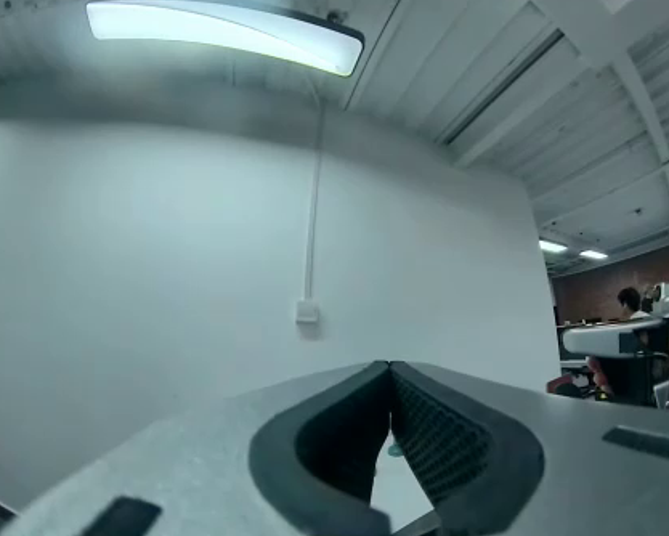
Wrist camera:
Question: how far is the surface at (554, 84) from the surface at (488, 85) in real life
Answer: Roughly 409 millimetres in a straight line.

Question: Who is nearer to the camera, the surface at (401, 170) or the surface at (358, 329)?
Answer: The surface at (358, 329) is closer.

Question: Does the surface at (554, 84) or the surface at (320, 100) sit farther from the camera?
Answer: The surface at (320, 100) lies farther out.

